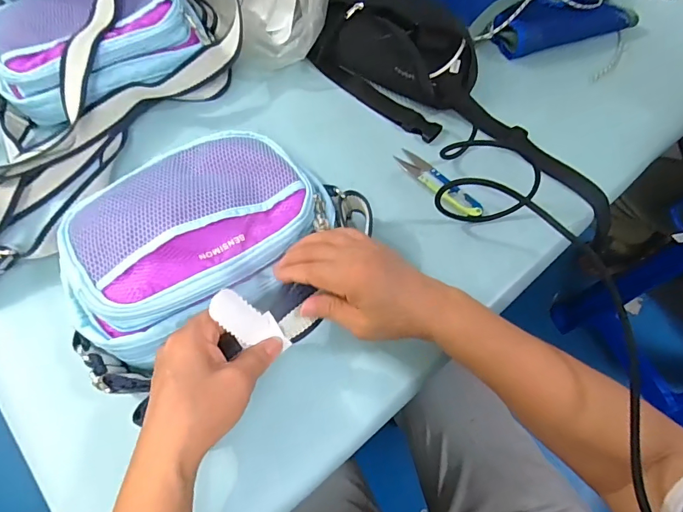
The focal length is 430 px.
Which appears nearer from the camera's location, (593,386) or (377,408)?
(593,386)

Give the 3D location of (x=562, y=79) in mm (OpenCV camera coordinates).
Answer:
(292, -233, 541)

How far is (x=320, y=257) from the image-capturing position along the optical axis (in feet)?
1.11

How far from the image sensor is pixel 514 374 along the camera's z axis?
0.997ft

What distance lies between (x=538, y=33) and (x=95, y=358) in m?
0.60

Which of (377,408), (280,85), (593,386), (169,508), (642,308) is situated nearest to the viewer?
(169,508)

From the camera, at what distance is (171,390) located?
0.27 metres

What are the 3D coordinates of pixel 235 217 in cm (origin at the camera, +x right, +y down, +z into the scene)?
(-8.8, -3.2, 37.3)

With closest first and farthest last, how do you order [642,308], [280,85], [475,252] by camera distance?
[475,252]
[280,85]
[642,308]

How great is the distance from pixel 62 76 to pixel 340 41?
0.972 ft

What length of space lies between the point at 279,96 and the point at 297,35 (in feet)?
0.24

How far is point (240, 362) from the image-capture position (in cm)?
29.7

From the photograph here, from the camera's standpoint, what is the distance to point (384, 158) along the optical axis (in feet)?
1.58

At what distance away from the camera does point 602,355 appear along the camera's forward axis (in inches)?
37.33

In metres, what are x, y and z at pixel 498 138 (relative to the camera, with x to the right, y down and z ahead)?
(0.182, -0.135, 0.480)

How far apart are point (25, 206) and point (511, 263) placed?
0.48 metres

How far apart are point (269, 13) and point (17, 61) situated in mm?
275

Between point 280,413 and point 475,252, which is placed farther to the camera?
point 475,252

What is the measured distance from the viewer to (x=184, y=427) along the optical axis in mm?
261

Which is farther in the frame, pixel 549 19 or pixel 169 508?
pixel 549 19

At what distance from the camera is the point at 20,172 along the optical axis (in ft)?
1.53

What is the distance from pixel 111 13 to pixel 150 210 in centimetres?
25.0

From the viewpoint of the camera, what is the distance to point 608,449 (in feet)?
0.90
